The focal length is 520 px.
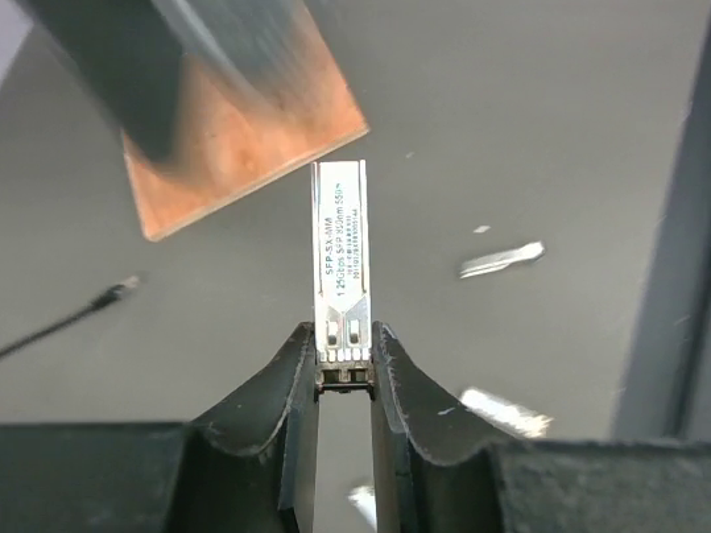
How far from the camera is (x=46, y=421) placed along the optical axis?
1.475 feet

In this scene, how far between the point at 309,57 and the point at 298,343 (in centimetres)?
41.6

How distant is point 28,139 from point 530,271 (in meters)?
0.541

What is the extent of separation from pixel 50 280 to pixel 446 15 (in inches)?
17.75

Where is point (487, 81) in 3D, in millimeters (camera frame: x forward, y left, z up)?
(440, -112, 157)

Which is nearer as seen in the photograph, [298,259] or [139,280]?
[298,259]

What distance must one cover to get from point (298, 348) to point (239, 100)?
41.4cm

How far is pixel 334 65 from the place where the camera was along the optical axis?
472 mm

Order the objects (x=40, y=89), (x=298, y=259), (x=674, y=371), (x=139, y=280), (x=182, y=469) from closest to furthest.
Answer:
(x=182, y=469), (x=674, y=371), (x=298, y=259), (x=139, y=280), (x=40, y=89)

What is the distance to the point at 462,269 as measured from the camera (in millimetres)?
397

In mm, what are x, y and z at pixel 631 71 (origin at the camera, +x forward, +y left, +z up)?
(413, -219, 155)

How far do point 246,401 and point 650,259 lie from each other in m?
0.362

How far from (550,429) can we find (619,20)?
1.097 ft

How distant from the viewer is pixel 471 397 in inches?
14.36

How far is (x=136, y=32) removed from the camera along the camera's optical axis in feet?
0.446

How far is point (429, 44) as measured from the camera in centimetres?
46.5

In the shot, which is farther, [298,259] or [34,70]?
[34,70]

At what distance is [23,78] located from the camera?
0.590 meters

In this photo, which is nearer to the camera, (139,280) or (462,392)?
(462,392)

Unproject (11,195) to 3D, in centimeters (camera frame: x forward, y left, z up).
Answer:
(53.7, 36.9, 7.6)

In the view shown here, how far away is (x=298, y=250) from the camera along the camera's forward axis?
1.425ft

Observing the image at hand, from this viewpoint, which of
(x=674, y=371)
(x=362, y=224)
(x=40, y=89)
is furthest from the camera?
(x=40, y=89)

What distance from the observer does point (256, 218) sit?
1.489 ft
